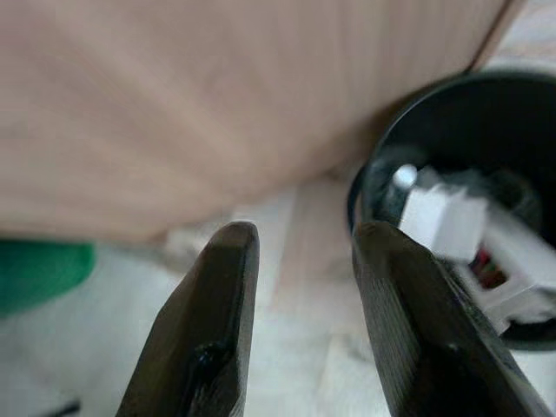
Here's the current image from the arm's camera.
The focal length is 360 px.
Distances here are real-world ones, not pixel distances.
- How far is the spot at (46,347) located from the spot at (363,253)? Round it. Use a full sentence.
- The distance of the spot at (46,347) from the spot at (363,253) is about 0.99 m.
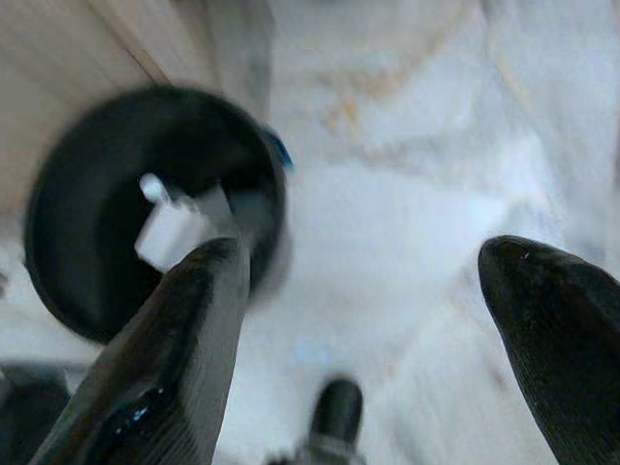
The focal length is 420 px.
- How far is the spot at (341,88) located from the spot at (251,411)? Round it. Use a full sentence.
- The distance of the spot at (341,88) from the spot at (251,411) is about 0.56 m.
